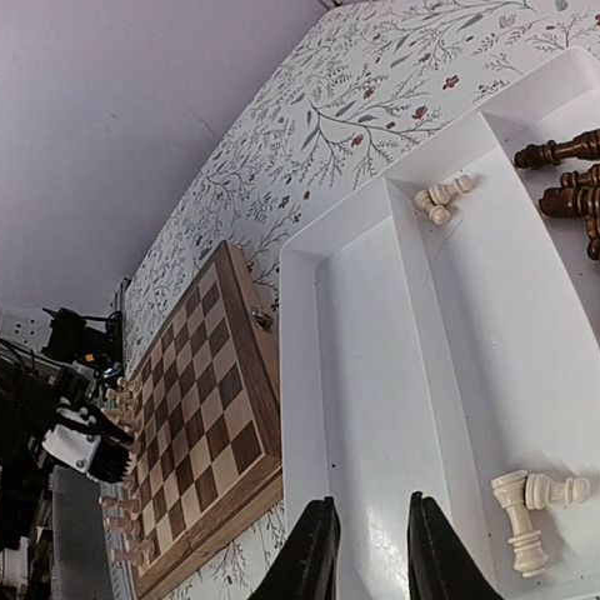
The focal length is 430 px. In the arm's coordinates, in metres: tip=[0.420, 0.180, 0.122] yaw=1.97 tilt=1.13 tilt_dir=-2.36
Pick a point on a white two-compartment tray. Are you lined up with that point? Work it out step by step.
White two-compartment tray: pixel (453, 361)
Where the gripper would land if lowered vertically: (517, 511)
Offset right in the picture ≈ -0.030 m
Offset up in the picture ≈ 0.085 m
Picture right, in the arm's axes = (cos(yaw), sin(yaw)) = (cos(1.97), sin(1.97)) = (-0.389, 0.921)
Picture up, in the arm's axes = (-sin(yaw), cos(yaw)) = (-0.921, -0.389)
Move = offset right × picture right + offset up × picture up = -0.030 × (-0.389, 0.921) + 0.085 × (-0.921, -0.389) = (-0.067, -0.061) m
Target = tip + move = (0.420, 0.180) + (-0.067, -0.061) = (0.353, 0.119) m
Distance to move = √((-0.067)² + (-0.061)²) = 0.091 m
Lined up (within 0.02 m)? 0.091 ≥ 0.02, so no
